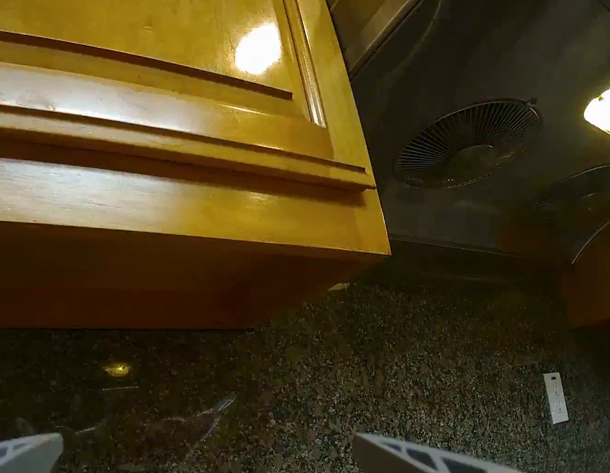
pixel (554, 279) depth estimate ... 119 centimetres
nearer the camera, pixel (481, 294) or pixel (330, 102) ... pixel (330, 102)
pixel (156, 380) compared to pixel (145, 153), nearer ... pixel (145, 153)
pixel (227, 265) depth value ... 42 centimetres
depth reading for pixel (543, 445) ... 93 centimetres
